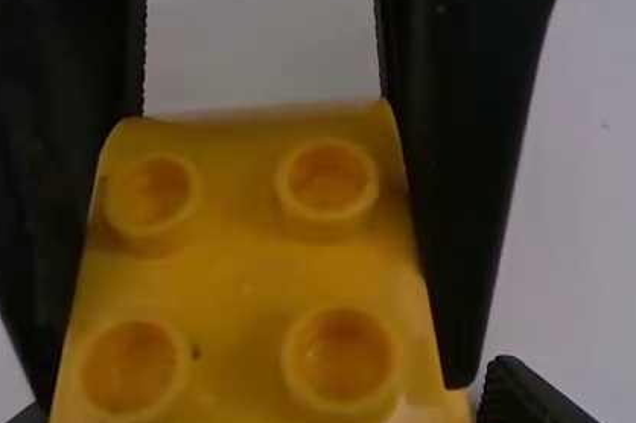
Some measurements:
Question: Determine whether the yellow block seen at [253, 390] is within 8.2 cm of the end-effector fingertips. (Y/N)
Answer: Y

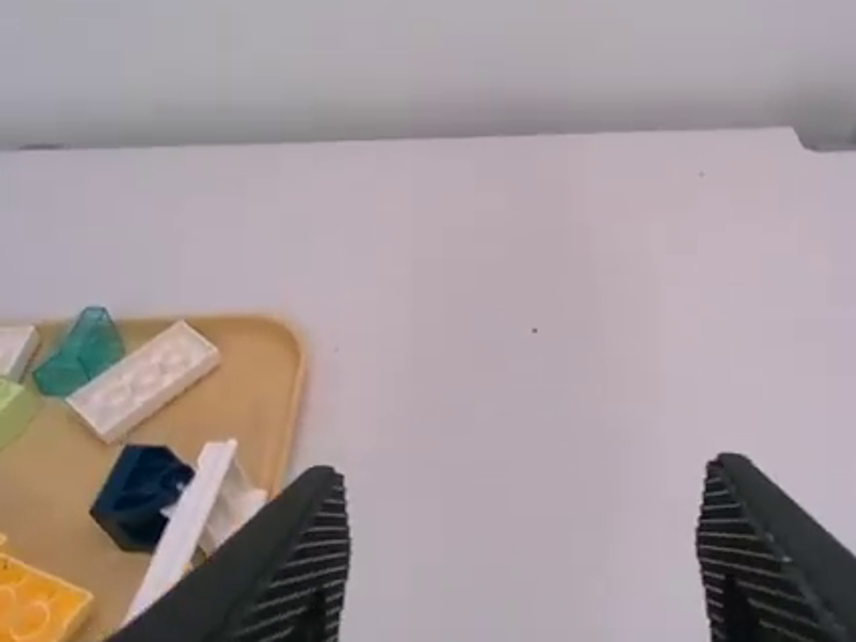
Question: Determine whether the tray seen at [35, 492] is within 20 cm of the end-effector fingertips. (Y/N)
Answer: N

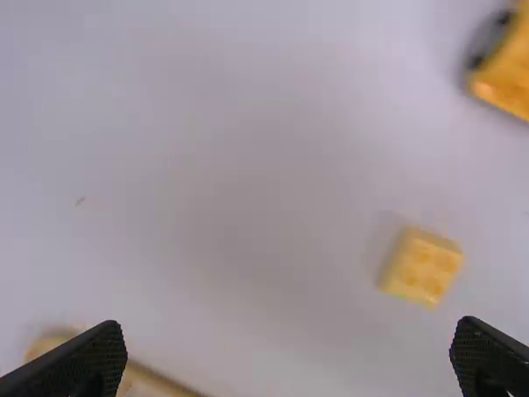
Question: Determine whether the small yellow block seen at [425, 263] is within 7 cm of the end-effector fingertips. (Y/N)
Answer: N

